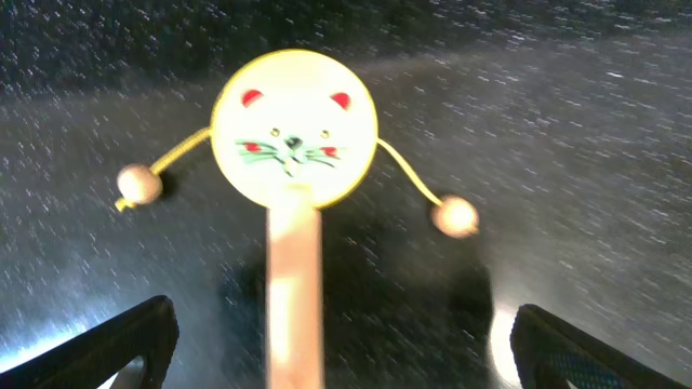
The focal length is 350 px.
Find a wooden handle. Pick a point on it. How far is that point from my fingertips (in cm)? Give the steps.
Where the fingertips would meet: pixel (347, 303), depth ≈ 9.8 cm
Wooden handle: pixel (294, 223), depth ≈ 10.8 cm
Forward = object depth - fingertip depth = 10.8 - 9.8 = 1.0 cm
Right of the fingertips ≈ -1.6 cm
Down from the fingertips ≈ -2.1 cm
Total distance = √(forward² + right² + down²) = √(1.0² + (-1.6)² + (-2.1)²) = 2.8 cm
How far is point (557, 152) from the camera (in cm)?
11.6
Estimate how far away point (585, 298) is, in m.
0.114
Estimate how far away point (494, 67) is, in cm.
11.8
